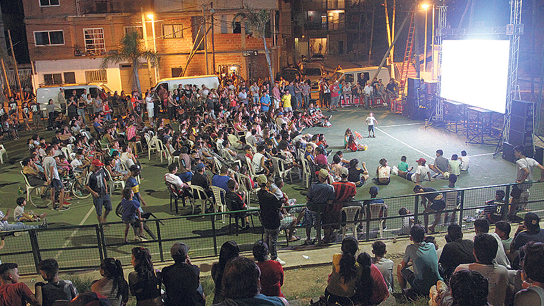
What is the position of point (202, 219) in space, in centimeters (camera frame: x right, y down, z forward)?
(-142, 136, 959)

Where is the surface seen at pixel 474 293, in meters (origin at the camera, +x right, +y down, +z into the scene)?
(1.57, 1.09, 3.66)

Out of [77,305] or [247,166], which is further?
[247,166]

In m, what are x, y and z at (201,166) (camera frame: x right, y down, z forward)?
(-1.60, 0.30, 10.64)

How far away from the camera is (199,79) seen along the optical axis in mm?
23844

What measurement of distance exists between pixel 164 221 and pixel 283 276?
518 centimetres

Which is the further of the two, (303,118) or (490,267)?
(303,118)

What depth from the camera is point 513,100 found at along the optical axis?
14484 millimetres

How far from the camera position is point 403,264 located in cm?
578

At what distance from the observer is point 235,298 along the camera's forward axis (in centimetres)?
370

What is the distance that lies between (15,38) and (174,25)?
41.7 ft

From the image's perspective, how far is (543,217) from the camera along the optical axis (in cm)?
897

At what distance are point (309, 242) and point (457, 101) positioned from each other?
12735mm

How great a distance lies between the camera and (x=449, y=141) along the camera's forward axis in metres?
16.9

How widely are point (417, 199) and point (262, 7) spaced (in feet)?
88.2

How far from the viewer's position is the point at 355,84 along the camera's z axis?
2681 centimetres

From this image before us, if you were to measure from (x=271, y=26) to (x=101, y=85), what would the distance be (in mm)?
13173

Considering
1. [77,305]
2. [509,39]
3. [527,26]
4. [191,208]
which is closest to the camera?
[77,305]

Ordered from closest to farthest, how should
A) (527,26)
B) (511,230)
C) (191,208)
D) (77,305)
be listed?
(77,305)
(511,230)
(191,208)
(527,26)

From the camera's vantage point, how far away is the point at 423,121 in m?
20.9

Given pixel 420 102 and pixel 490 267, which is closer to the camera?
pixel 490 267

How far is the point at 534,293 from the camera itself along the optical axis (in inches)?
152

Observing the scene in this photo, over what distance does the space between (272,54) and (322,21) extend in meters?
17.9
